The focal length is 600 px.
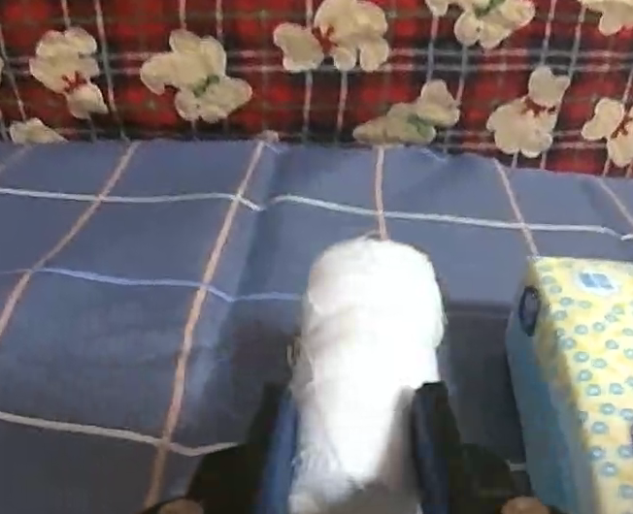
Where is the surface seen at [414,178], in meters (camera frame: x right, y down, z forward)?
(0.065, -0.052, 0.392)

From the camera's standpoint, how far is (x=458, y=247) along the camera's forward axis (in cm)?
32.6

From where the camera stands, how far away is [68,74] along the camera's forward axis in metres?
0.391

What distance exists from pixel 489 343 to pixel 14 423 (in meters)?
0.203

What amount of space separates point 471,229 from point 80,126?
0.973 feet

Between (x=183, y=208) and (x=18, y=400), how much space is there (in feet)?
0.535

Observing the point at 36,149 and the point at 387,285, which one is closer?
the point at 387,285

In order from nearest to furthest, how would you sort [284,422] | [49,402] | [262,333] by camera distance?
[284,422], [49,402], [262,333]

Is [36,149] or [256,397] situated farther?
[36,149]

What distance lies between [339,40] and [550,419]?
11.40 inches

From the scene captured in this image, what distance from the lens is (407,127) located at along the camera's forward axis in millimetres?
423

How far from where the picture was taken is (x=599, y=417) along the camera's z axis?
0.150 meters

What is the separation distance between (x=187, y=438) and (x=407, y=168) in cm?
26.1

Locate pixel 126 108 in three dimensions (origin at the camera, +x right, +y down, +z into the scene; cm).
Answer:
(-13.9, -10.8, 40.9)

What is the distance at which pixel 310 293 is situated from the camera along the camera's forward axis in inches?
6.23

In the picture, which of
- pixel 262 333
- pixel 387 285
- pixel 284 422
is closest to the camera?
pixel 284 422

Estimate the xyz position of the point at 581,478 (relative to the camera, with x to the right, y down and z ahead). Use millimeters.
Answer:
(71, 61, 142)

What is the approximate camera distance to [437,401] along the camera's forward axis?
113mm

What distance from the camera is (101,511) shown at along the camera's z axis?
0.560 feet

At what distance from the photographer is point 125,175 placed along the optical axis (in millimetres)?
377

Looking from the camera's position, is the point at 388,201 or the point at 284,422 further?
the point at 388,201

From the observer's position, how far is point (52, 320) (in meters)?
0.246

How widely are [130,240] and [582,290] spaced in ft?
0.736
